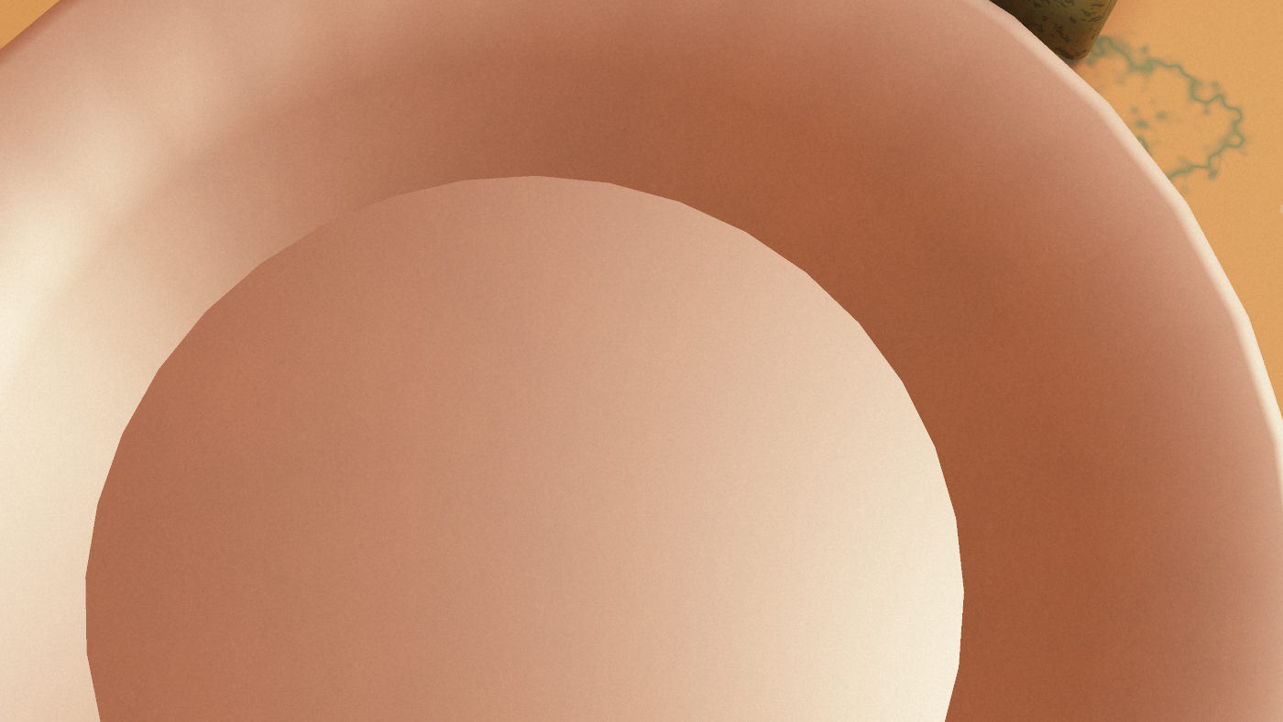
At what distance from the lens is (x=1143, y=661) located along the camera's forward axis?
47.7 cm

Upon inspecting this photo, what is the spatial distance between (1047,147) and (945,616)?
8.1 cm

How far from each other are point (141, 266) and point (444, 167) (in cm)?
5.4

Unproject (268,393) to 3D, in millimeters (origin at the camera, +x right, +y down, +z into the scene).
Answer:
(-62, 5, 500)

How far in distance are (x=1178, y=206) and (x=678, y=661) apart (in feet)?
0.367

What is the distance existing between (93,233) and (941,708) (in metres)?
0.162

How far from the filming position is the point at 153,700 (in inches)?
19.02

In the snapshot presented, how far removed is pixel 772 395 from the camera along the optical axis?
500 millimetres

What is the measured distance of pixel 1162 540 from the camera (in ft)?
1.583

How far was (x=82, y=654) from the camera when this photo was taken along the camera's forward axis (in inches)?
19.10

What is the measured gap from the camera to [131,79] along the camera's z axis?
0.504 metres

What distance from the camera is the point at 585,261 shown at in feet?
1.665

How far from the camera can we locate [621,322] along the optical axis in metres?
0.504

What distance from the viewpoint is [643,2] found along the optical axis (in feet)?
1.679

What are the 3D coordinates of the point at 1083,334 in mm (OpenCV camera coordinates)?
(73, -4, 494)

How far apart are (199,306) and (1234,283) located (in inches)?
6.97

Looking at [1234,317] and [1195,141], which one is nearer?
[1234,317]

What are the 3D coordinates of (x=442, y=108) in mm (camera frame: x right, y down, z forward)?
(-34, -43, 512)

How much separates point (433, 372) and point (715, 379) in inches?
1.86
